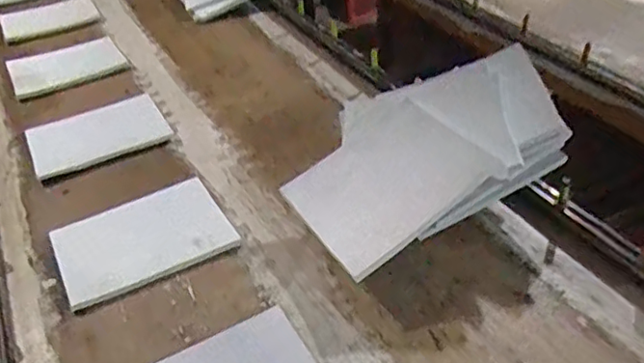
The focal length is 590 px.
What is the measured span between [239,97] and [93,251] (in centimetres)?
47.1

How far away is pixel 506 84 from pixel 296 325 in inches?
19.29

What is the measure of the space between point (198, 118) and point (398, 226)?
0.566 m

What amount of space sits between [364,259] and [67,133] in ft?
2.339

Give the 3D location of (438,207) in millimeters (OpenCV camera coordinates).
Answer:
(162, 36, 825)

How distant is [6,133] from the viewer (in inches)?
47.40

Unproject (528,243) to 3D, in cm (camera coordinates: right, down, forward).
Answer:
(31.6, 9.5, 90.5)

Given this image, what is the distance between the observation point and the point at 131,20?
155.7 cm

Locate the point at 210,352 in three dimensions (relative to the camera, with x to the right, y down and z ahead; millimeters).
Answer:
(-148, 228, 788)

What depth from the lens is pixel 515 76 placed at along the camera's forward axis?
3.037ft

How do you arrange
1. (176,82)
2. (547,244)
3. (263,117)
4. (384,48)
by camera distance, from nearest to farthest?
1. (547,244)
2. (263,117)
3. (176,82)
4. (384,48)

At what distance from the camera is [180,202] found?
39.93 inches

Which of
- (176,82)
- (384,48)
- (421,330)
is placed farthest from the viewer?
(384,48)

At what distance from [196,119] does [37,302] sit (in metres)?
0.485

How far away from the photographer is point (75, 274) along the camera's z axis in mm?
895

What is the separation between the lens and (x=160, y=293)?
2.864 feet

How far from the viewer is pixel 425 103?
0.963 m

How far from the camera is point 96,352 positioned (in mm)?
804

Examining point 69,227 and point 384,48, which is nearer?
point 69,227

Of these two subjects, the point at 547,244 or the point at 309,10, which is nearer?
the point at 547,244

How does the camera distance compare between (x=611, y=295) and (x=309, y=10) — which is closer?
(x=611, y=295)

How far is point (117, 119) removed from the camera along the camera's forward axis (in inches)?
48.26

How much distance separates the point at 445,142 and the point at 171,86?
70.3 centimetres
